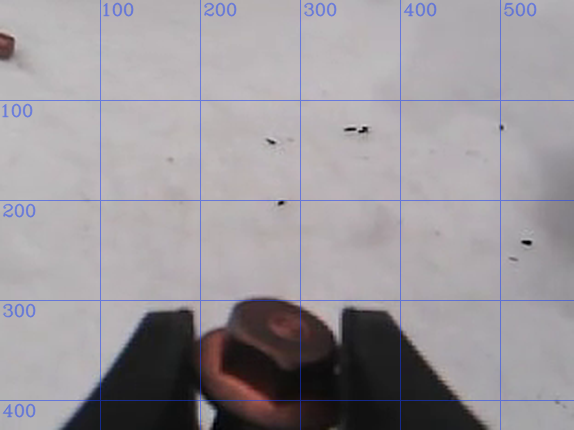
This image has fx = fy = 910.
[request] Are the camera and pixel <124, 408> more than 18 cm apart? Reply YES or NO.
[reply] NO
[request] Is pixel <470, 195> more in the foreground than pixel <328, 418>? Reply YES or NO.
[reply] NO
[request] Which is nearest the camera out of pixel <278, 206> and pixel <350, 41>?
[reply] Pixel <278, 206> is in front.
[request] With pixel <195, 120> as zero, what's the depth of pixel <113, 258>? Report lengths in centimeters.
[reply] Roughly -5.7 cm.
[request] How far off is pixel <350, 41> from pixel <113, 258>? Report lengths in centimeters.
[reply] 17.4 cm or so.
